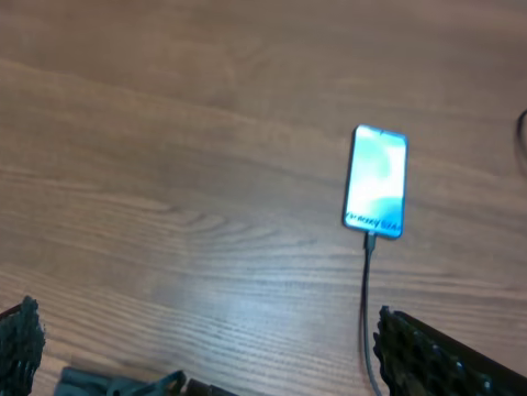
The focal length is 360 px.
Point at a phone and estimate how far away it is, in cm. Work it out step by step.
Position in the image: (373, 205)
Opposite edges: (349, 177), (404, 184)
Size in the image = sqrt((404 - 349)^2 + (184 - 177)^2) = 55 px
True size: about 7.6 cm
Depth = focal length * true size / size in the image = 360 * 7.6 / 55 = 49.7 cm
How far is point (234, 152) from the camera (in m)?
0.494
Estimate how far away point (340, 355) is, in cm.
39.9
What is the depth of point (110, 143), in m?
0.488
